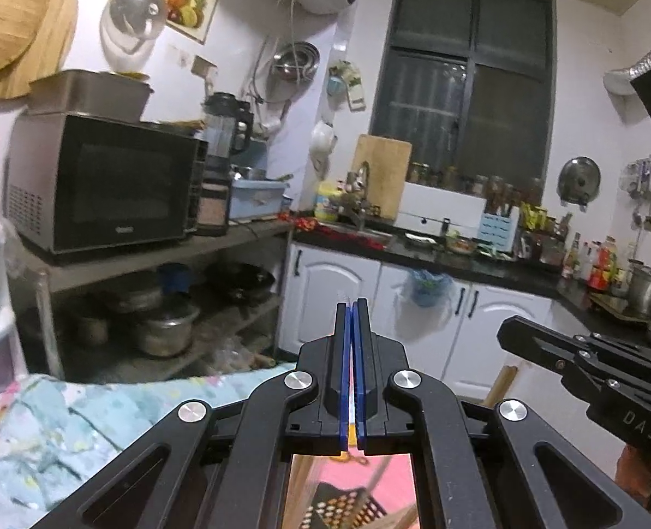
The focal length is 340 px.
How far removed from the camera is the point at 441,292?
4.361 feet

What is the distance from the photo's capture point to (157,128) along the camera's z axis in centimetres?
67.2

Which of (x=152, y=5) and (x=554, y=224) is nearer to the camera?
(x=152, y=5)

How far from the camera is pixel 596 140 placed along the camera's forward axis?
1460 millimetres

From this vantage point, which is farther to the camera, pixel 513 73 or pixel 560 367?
pixel 513 73

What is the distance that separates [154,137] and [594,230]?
86.68 inches

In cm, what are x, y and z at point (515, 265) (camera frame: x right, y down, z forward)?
(102.3, 2.0, 162.0)

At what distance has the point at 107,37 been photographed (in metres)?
0.682

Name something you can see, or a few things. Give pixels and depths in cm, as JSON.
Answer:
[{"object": "pale blue cloth", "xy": [89, 412], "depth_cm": 40.0}, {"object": "basket", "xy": [340, 509], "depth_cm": 32.9}]

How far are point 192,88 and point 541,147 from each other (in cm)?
195.2

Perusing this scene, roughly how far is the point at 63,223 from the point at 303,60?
148.6 cm

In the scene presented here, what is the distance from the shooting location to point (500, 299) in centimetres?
134.0

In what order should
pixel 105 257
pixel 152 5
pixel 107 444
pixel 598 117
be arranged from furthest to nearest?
pixel 598 117
pixel 152 5
pixel 105 257
pixel 107 444

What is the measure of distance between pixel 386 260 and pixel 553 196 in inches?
45.53

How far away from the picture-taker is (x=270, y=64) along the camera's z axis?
1.544m

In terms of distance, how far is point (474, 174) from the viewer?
73.02 inches

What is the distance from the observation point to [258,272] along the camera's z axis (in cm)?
155.9

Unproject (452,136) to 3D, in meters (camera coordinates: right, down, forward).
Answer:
(0.792, -0.798, 1.899)
